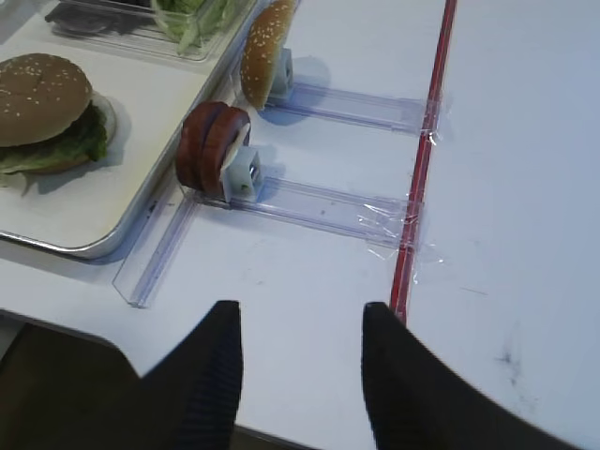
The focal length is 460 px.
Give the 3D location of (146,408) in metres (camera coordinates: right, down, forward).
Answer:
(-0.024, 0.031, 0.072)

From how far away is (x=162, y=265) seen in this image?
321mm

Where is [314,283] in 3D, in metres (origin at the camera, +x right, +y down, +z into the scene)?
(0.008, 0.050, 0.311)

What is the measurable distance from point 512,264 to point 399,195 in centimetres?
9.2

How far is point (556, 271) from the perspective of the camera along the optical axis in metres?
0.314

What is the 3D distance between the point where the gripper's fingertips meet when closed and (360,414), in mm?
170

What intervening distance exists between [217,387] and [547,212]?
321 millimetres

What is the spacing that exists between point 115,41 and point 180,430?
0.479 m

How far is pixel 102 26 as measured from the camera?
47.0cm

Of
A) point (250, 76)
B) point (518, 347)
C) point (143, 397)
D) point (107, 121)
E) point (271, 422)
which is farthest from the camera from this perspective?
point (107, 121)

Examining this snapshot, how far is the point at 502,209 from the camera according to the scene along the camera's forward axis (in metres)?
0.345

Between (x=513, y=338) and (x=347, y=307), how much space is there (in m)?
0.104

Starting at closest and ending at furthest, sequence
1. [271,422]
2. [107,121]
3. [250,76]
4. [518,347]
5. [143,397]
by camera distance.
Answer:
1. [143,397]
2. [271,422]
3. [518,347]
4. [250,76]
5. [107,121]

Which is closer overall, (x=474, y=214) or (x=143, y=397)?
(x=143, y=397)

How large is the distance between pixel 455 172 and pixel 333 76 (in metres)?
0.151

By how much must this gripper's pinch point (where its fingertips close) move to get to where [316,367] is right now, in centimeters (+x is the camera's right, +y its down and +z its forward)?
(0.9, 6.2, 16.0)

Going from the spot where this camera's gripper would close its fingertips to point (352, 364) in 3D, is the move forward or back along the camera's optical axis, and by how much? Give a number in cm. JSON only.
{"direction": "forward", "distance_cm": 16.1}

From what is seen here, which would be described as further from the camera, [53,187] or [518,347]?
[53,187]

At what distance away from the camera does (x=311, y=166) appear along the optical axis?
37.2 cm

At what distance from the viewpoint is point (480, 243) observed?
1.076 feet

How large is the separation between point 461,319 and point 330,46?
29.7cm

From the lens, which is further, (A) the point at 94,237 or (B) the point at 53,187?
(B) the point at 53,187

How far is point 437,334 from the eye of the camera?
0.953 feet

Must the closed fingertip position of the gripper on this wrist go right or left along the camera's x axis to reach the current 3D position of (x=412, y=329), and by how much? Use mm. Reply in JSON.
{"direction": "right", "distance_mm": 70}

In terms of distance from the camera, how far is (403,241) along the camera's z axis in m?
0.330

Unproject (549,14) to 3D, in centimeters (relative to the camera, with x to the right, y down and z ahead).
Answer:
(26.1, -20.8, 48.8)

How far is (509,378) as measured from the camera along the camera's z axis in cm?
27.4
